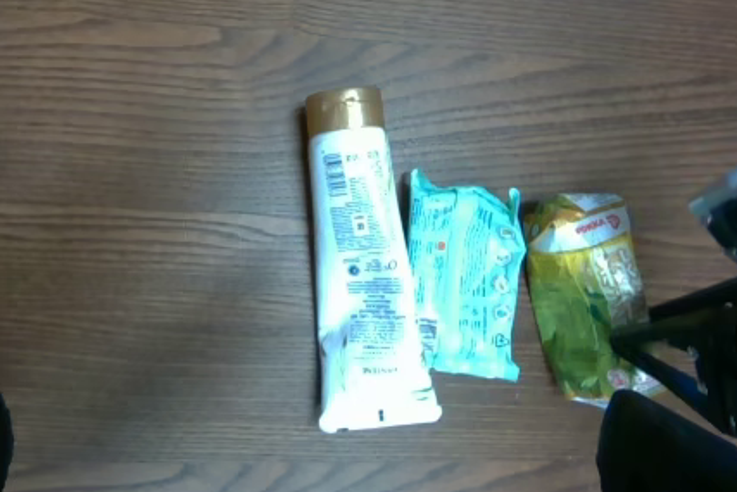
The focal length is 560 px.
Does the white tube near [375, 382] lie on the left-hand or right-hand side of the gripper? Answer: Right
What's the approach distance from the fingertips to the packet near [463, 227]? Answer: Roughly 24.8 cm
Could you work out how far sideways the hand has to go to line up with the barcode label near [333, 161]? Answer: Right 2.3 cm
Distance between end-effector fingertips and the gold cap near [340, 109]? Answer: Roughly 25.9 cm
Test item: indicate whether the packet near [463, 227] is located left or right of the gripper. Answer: Right
How far into the scene is the barcode label near [333, 161], counting from the camera? Answer: Roughly 33.2 cm
